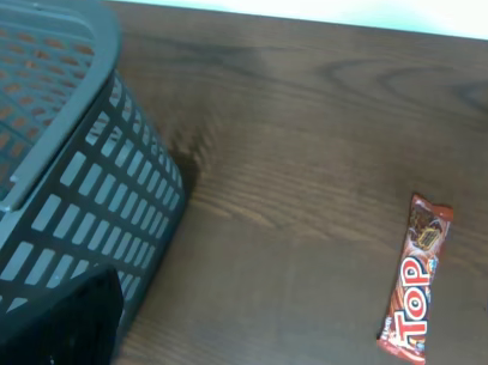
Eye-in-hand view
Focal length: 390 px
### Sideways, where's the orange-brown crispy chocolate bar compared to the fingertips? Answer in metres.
0.110 meters to the right

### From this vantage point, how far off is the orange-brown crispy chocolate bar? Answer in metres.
Approx. 0.419 meters

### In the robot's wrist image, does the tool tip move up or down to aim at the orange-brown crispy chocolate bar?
Down

